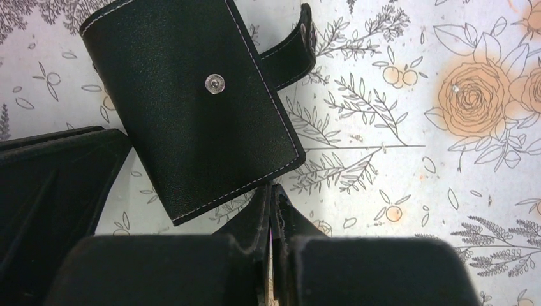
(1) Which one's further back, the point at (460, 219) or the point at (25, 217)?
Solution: the point at (460, 219)
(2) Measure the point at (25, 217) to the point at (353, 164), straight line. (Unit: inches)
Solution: approx. 5.7 inches
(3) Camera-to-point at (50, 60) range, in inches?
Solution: approx. 5.7 inches
